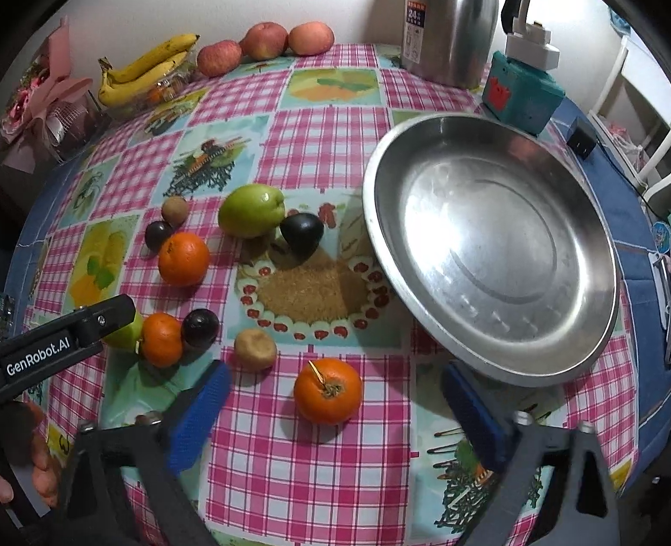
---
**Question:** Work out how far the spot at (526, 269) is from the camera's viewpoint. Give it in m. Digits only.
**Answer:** 0.165

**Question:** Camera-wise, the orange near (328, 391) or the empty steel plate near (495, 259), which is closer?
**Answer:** orange

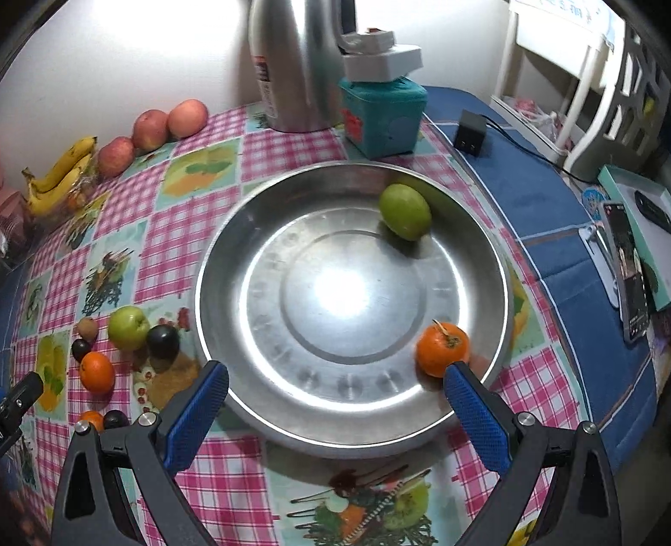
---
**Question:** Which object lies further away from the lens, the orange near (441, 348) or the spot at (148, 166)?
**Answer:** spot at (148, 166)

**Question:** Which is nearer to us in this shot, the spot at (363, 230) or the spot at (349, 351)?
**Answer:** spot at (349, 351)

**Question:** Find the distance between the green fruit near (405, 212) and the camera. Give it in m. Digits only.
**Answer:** 0.197

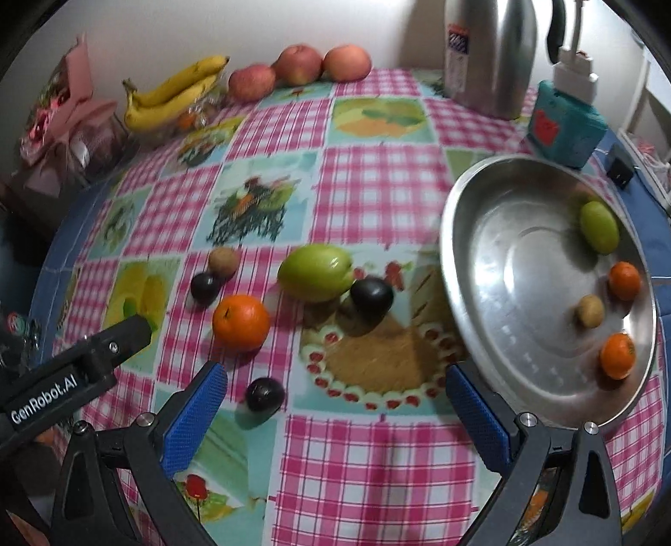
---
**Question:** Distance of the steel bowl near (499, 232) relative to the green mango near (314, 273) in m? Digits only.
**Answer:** 0.150

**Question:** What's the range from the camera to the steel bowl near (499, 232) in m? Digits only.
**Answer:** 0.181

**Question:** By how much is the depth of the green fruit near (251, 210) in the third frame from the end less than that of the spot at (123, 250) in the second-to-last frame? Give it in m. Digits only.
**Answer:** 0.080

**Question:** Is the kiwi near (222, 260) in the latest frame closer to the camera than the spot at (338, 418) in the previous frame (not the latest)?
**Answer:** no

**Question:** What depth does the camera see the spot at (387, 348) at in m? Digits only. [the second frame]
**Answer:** 0.176

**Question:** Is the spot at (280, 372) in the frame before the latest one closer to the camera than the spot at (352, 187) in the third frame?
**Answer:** yes

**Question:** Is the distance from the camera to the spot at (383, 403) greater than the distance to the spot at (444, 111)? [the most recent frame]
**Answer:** no

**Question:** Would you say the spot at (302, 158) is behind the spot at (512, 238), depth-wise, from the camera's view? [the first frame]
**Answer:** yes

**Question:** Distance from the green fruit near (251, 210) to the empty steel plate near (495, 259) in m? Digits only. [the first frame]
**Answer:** 0.173

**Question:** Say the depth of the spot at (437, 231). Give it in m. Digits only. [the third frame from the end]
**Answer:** 0.180

